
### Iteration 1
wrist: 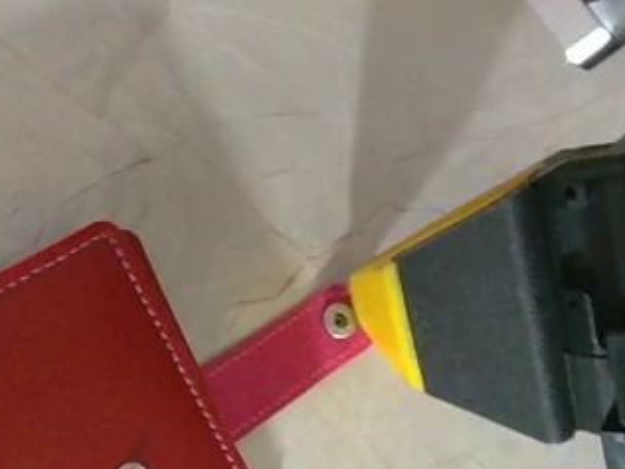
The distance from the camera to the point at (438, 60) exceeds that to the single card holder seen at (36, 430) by 13 centimeters.
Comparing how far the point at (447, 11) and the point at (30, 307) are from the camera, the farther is the point at (447, 11).

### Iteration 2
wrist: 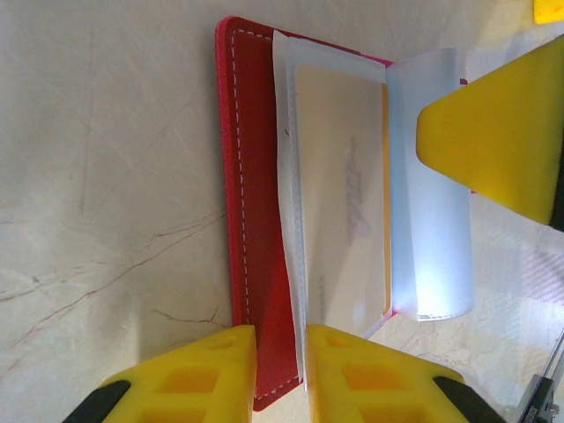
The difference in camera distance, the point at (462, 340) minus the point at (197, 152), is 14 centimeters.
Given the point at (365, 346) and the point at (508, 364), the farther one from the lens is the point at (508, 364).
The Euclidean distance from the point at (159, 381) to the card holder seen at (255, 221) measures 4 centimeters.

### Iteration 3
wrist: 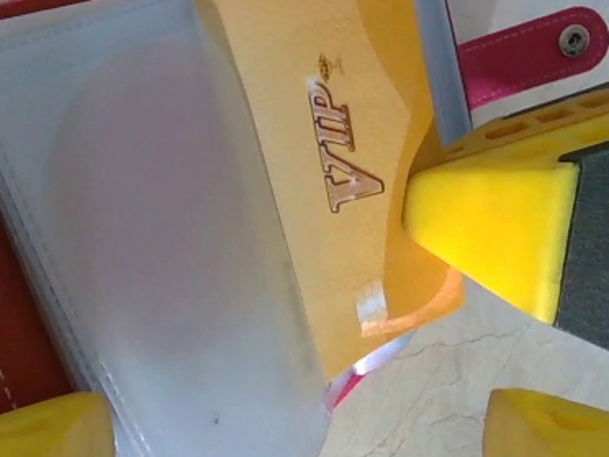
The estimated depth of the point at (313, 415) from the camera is 13 centimeters.
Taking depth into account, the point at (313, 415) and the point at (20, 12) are 9 centimeters apart.

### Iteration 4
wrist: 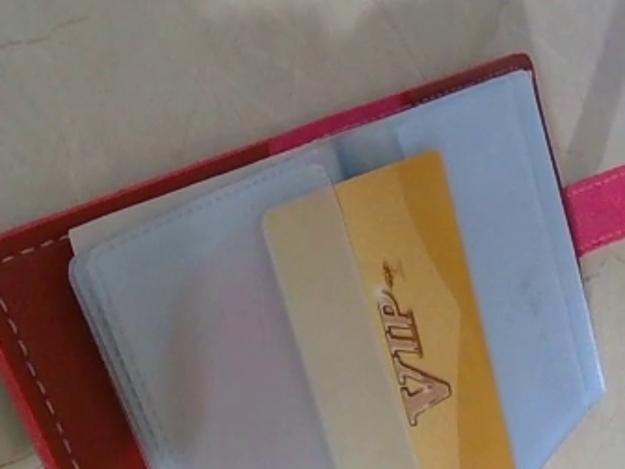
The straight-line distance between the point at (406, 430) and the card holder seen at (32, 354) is 7 centimeters.
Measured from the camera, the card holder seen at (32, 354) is 10 centimeters away.
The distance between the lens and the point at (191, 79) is 13 centimeters.
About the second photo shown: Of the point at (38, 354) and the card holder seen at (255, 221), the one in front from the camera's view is the point at (38, 354).
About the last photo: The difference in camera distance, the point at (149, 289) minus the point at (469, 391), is -5 centimeters.
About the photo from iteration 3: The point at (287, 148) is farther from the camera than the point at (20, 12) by 3 centimeters.
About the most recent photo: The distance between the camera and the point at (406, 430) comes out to 14 centimeters.
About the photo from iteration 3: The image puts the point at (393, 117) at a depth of 14 centimeters.
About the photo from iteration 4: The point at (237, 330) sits 11 centimeters from the camera.
